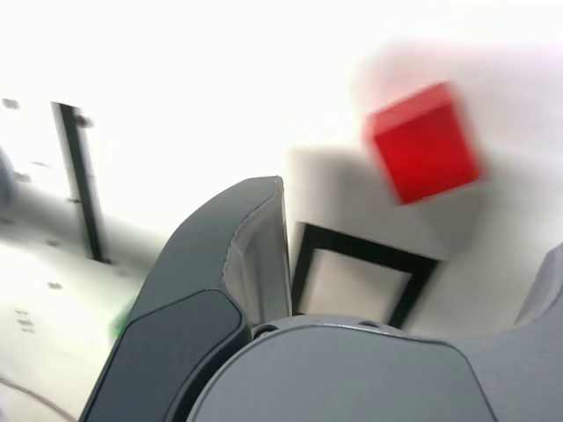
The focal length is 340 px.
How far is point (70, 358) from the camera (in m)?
0.443
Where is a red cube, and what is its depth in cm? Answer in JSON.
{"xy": [420, 144], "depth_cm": 15.6}
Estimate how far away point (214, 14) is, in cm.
18.5
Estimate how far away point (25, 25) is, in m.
0.219
